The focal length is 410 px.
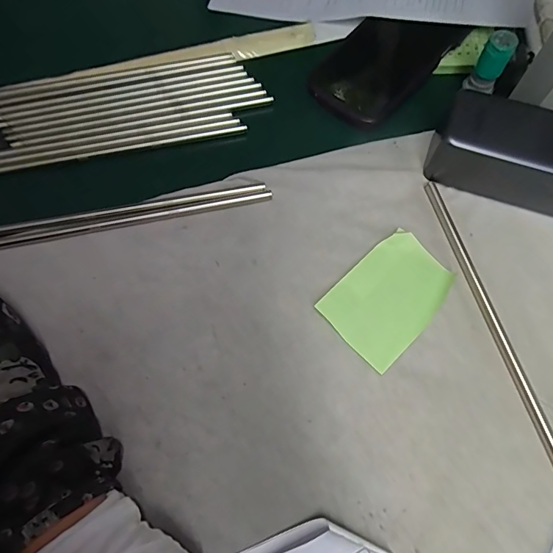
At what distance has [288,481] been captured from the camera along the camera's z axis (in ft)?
0.85

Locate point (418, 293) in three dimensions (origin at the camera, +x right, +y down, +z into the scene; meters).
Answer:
(0.101, 0.012, 0.295)

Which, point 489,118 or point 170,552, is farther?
point 489,118

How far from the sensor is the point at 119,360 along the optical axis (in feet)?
0.94

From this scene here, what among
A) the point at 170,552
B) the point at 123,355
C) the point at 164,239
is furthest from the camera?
the point at 164,239

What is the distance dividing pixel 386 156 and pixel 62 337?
0.943ft

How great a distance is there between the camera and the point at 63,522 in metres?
0.21

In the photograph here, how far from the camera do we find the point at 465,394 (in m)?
0.27

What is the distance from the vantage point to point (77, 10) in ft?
1.93

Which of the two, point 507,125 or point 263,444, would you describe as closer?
point 263,444

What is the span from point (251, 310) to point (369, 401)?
0.10 metres

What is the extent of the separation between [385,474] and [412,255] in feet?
0.49

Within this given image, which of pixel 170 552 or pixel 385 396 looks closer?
pixel 170 552

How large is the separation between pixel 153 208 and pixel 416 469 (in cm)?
26.2

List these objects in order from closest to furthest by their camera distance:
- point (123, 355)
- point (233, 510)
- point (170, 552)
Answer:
point (170, 552)
point (233, 510)
point (123, 355)

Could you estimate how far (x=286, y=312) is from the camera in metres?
0.29

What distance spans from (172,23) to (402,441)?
2.242ft

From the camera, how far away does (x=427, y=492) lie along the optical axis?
25.5 cm

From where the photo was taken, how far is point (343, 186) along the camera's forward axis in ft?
1.08

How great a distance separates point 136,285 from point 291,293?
0.12m

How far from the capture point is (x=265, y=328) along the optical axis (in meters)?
0.29

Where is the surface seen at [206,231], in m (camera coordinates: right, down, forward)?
(-0.055, -0.035, 0.318)

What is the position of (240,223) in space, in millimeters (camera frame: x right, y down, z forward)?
(-29, -42, 321)
